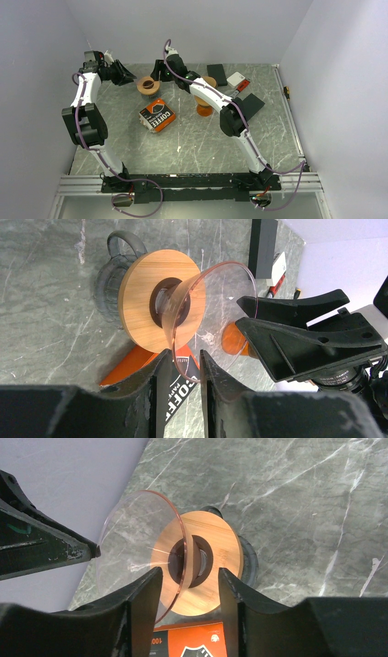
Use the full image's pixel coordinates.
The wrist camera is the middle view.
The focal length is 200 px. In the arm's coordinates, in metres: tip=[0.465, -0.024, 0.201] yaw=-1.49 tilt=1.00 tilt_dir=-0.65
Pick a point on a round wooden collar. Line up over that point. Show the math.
Round wooden collar: at (142, 301)
Where the gripper would land: (132, 334)
Offset right in the image ≈ 0.012 m
Offset up in the image ≈ 0.034 m
Image right, in the arm's axes = (cos(yaw), sin(yaw)) = (cos(-1.49), sin(-1.49)) = (0.081, -0.997)
Image up, in the arm's axes = (-sin(yaw), cos(yaw)) = (0.997, 0.081)
Move = offset right × image right + offset up × image up = 0.012 × (0.081, -0.997) + 0.034 × (0.997, 0.081) = (0.035, -0.009) m
Target = tip + move = (0.465, -0.024) + (0.035, -0.009) = (0.500, -0.033) m
Length of the move = √(0.035² + (-0.009)²) = 0.036 m
Lined up to begin with (within 0.02 m)? 0.036 ≥ 0.02, so no
